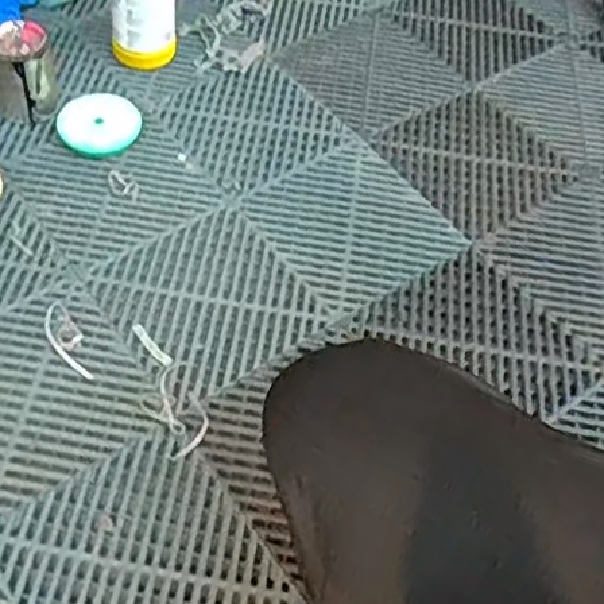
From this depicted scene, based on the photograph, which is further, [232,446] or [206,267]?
[206,267]

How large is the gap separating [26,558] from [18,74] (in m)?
0.530

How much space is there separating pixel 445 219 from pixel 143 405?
1.346ft

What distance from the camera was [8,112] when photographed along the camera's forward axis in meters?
0.971

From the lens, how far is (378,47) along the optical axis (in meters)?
1.118

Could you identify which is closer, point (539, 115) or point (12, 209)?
point (12, 209)

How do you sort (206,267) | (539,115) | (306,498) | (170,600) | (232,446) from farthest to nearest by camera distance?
1. (539,115)
2. (206,267)
3. (232,446)
4. (170,600)
5. (306,498)

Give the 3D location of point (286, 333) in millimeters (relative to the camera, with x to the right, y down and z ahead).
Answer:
(-16, 32, 855)

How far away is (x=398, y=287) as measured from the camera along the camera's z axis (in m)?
0.905

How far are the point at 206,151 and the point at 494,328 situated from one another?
385mm

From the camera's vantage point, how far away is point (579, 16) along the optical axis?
47.26 inches

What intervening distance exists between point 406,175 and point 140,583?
0.549 meters

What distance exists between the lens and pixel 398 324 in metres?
0.883

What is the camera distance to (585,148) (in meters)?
1.043

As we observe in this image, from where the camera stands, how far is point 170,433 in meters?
0.776

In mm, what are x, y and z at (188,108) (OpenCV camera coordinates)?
(-142, -241, 1020)

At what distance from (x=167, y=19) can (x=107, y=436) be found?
55.2cm

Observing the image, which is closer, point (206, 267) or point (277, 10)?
point (206, 267)

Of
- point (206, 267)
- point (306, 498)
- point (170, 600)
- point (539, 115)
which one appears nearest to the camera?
point (306, 498)

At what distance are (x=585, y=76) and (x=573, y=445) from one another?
2.521ft

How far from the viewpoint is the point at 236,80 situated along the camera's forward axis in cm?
106.3

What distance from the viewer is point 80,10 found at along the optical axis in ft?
3.635

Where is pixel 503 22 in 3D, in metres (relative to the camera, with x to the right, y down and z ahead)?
(0.282, -0.392, 1.170)
